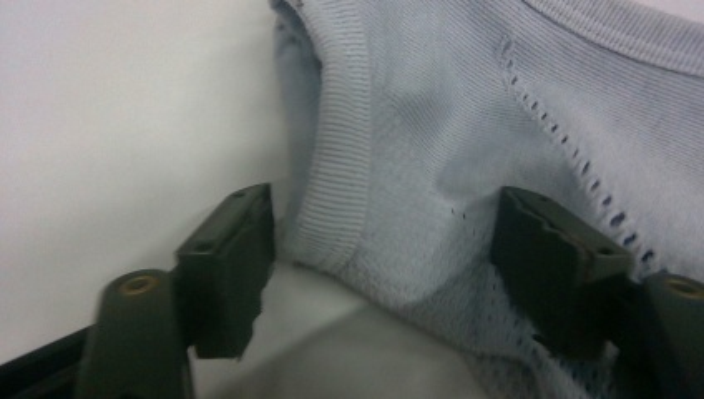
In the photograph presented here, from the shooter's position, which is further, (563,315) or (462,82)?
(462,82)

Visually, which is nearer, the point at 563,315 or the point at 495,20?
the point at 563,315

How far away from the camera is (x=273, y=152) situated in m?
0.111

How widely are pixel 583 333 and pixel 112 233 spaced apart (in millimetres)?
118

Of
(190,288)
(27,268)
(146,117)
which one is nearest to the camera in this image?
(190,288)

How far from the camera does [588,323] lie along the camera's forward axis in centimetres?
7.0

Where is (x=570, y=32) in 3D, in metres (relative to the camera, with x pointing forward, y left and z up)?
(0.137, -0.084, 0.064)

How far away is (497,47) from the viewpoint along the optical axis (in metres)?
0.133

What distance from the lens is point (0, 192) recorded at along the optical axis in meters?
0.101

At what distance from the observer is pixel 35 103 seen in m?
0.112

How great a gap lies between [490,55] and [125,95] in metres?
0.127

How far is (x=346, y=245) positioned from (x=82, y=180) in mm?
81

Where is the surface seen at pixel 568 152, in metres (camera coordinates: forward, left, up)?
(0.108, -0.065, 0.014)

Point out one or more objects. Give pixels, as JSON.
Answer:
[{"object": "ribbed neckband", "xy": [332, 192]}]

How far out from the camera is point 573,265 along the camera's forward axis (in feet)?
0.230

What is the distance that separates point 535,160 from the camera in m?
0.109

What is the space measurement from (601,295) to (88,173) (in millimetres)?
134

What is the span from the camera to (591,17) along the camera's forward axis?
13.7cm
